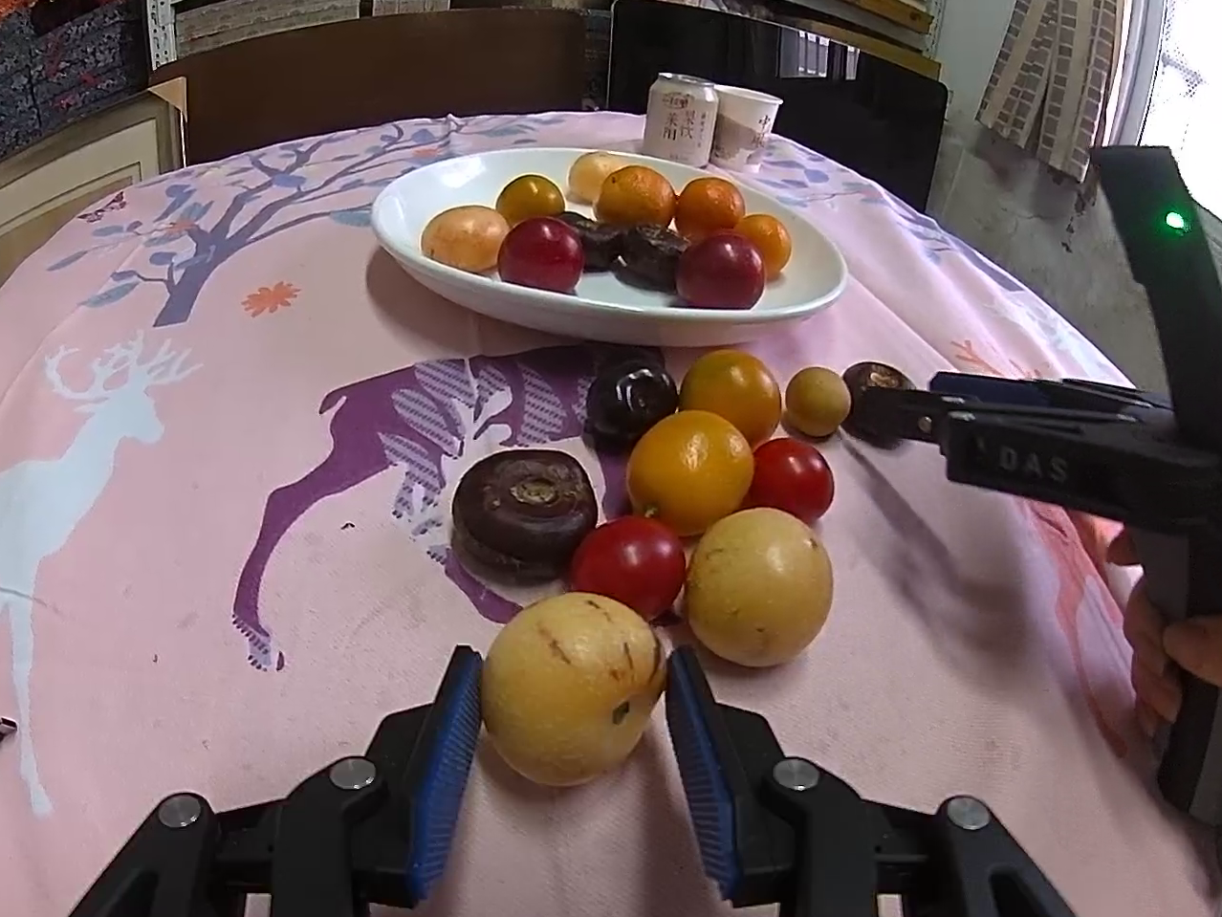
### Width across the pale yellow fruit @ (572,681), please.
0.035 meters.

### Which one is farther, camera-wise: the pale yellow fruit @ (572,681) or the white plate @ (604,310)?
The white plate.

